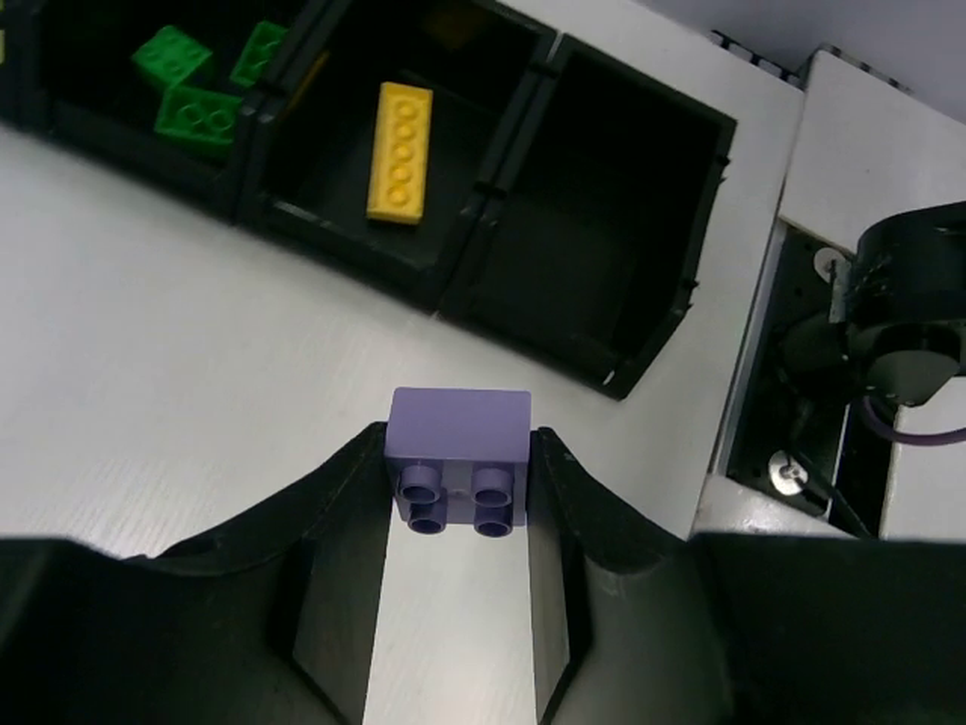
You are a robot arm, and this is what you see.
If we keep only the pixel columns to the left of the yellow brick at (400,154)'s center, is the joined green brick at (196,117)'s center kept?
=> yes
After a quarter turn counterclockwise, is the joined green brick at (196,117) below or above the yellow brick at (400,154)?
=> below
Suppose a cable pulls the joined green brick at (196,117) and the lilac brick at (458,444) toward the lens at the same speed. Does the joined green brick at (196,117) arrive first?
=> no
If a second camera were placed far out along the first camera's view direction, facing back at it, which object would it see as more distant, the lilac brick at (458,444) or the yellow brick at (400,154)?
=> the lilac brick
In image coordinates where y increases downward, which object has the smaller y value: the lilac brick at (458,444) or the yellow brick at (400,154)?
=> the yellow brick
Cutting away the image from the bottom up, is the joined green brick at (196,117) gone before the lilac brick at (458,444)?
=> no
